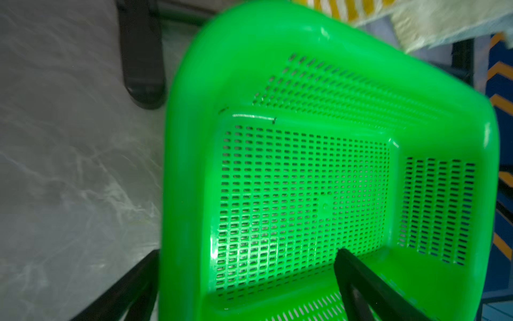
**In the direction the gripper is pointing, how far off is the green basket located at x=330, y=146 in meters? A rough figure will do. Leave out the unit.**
0.15

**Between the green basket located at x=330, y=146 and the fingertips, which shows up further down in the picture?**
the fingertips

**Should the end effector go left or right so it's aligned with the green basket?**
right

